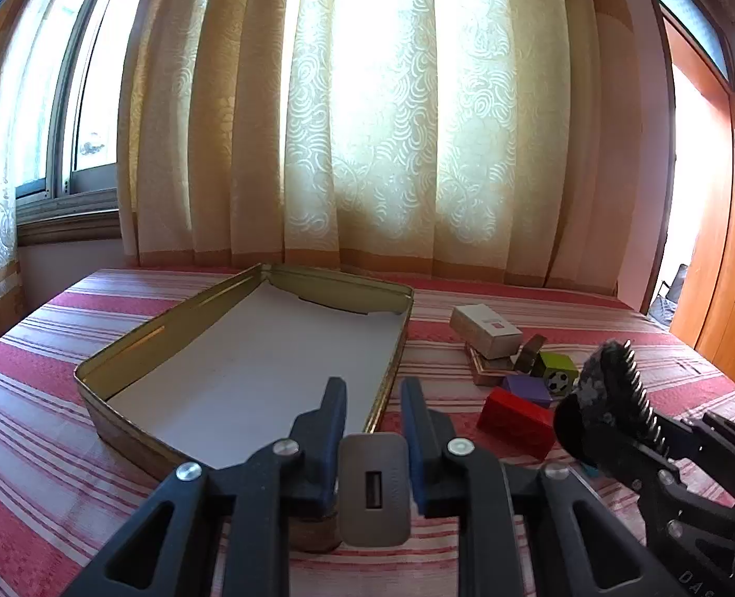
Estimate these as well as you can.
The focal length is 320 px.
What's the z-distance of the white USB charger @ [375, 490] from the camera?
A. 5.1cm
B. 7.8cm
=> B
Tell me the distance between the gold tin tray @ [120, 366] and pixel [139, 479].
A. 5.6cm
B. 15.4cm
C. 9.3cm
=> C
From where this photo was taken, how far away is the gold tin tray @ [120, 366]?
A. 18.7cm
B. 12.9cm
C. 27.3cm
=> A
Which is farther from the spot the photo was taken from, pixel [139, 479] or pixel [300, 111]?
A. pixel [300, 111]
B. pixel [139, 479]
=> A
